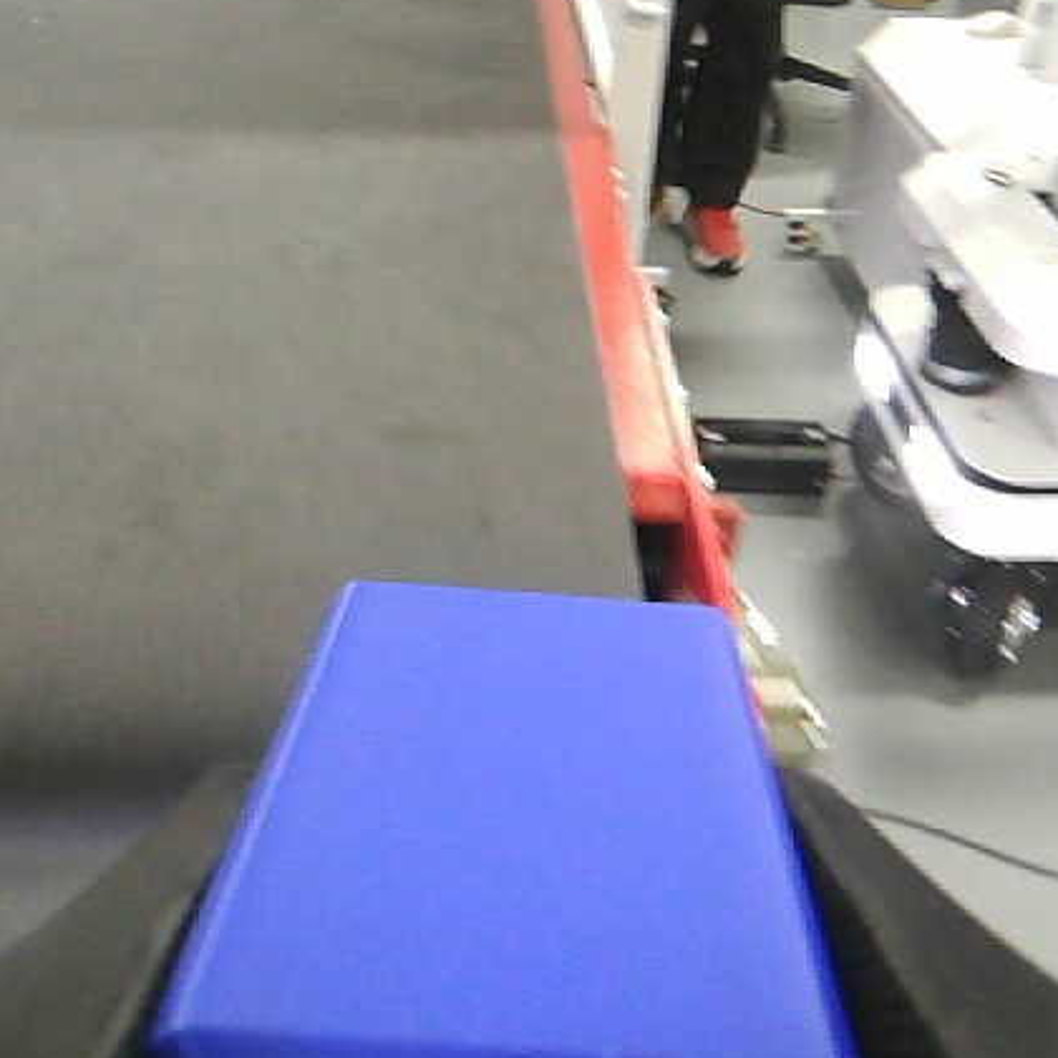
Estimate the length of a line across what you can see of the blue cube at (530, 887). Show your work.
Actual span ≈ 4.5 cm
Opposite edges: (210, 887), (804, 887)
Span in the image = 804 - 210 = 594 px
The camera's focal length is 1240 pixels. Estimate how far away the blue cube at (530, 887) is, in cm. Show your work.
Depth = focal length · actual span / span in the image = 1240 · 4.5 / 594 = 9.4 cm
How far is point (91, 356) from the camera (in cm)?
65.7
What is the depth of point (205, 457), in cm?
58.9
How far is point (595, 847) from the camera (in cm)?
9.8
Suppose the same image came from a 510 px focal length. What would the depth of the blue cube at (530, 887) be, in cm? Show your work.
Depth = focal length · actual span / span in the image = 510 · 4.5 / 594 = 3.9 cm
